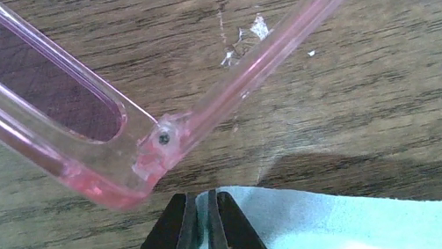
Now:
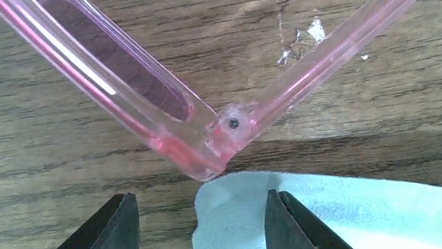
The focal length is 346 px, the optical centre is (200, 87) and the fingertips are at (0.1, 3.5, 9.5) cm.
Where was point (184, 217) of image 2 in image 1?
[135, 235]
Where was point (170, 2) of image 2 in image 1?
[101, 6]
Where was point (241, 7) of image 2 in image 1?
[178, 7]
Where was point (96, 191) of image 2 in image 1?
[36, 215]
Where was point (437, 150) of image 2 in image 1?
[390, 144]
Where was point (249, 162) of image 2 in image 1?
[199, 171]
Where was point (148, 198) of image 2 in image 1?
[95, 217]
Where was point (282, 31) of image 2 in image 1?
[224, 30]
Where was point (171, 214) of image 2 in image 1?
[121, 232]
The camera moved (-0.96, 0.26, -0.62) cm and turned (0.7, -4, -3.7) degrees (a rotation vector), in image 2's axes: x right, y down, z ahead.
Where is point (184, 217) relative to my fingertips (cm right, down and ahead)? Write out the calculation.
Match in image 1: (135, 235)
Lens distortion: small
Without the rotation = (135, 235) rotated by (-0.7, 4, 3.7) degrees = (150, 235)
Shift in x = 150 - 184 = -34 px
Pixels from centre = 150 - 200 = -50 px
Depth = (focal length * move right - pixels from centre * move ahead) / shift = (346 * (-0.96) - (-50) * (-0.62)) / (-34) = (-332.16 - 31) / (-34) = -363.16 / (-34) = 10.7 cm
Right of the camera = (x - centre x) * depth / focal length = (184 - 200) * 10.7 / 346 = -0.5 cm
Down from the camera = (y - centre y) * depth / focal length = (217 - 87) * 10.7 / 346 = 4.0 cm
Offset = (right, down, depth) - fingertips = (-0.5, 4.0, 10.7) - (0.1, 3.5, 9.5) = (-0.6, 0.5, 1.2) cm
If I closed now, would that point be between the fingertips? maybe
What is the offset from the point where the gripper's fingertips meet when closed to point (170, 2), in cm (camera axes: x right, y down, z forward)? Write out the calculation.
Match in image 1: (101, 6)
Lens distortion: small
Without the rotation = (101, 6) rotated by (-0.7, 4, 3.7) degrees = (132, 6)
Shift in x = 132 - 170 = -38 px
Pixels from centre = 132 - 200 = -68 px
Depth = (focal length * move right - pixels from centre * move ahead) / shift = (346 * (-0.96) - (-68) * (-0.62)) / (-38) = (-332.16 - 42.16) / (-38) = -374.32 / (-38) = 9.9 cm
Right of the camera = (x - centre x) * depth / focal length = (170 - 200) * 9.9 / 346 = -0.9 cm
Down from the camera = (y - centre y) * depth / focal length = (2 - 87) * 9.9 / 346 = -2.4 cm
Offset = (right, down, depth) - fingertips = (-0.9, -2.4, 9.9) - (0.1, 3.5, 9.5) = (-1.0, -5.9, 0.4) cm
If I closed now, would that point be between the fingertips? no
